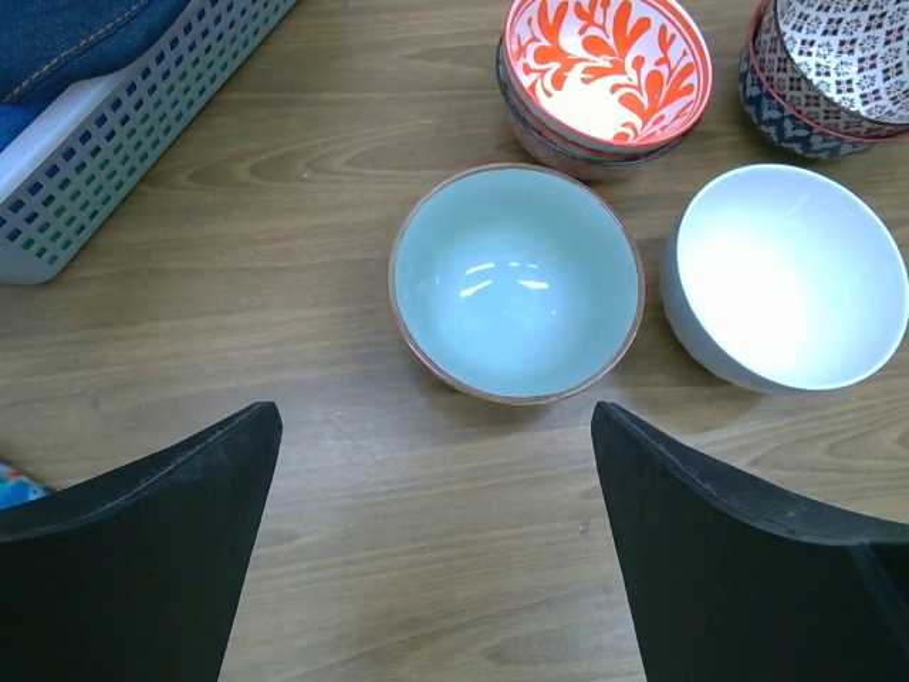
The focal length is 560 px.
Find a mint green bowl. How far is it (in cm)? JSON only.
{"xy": [514, 284], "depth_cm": 29.7}
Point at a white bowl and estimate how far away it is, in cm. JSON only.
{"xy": [788, 277], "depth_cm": 30.3}
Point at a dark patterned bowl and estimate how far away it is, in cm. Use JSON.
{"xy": [838, 64], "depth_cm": 35.4}
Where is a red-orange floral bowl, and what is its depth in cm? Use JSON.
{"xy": [604, 64], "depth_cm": 33.2}
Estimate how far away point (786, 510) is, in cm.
7.7
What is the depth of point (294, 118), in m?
0.34
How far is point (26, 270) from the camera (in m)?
0.27
